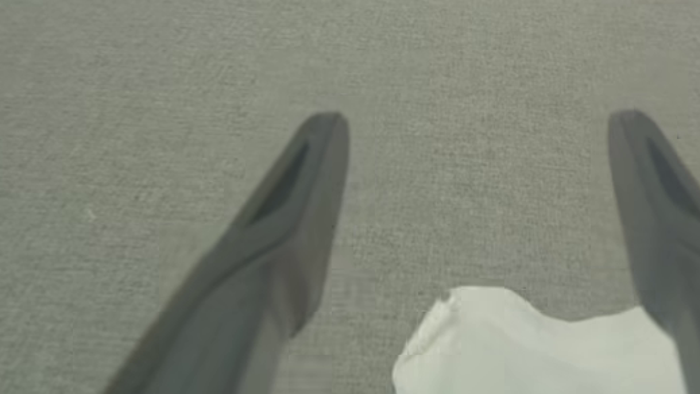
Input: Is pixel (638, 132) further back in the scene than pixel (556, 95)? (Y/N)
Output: N.
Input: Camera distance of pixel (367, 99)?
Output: 11.7 inches.
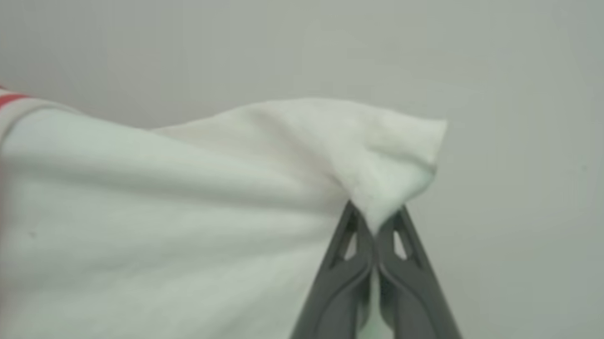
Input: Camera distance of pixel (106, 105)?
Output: 14.4 inches.
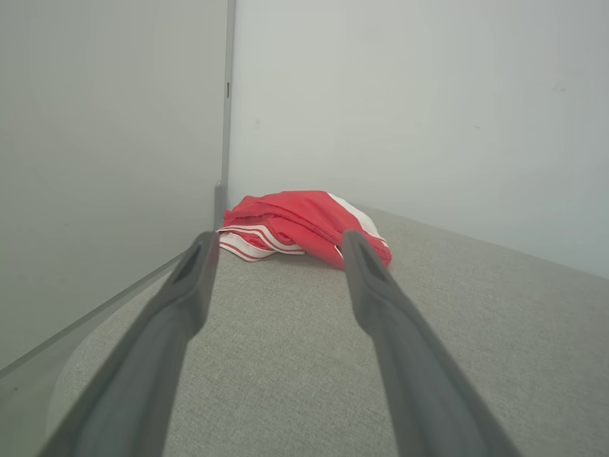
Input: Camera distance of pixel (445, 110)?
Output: 24.7 inches.
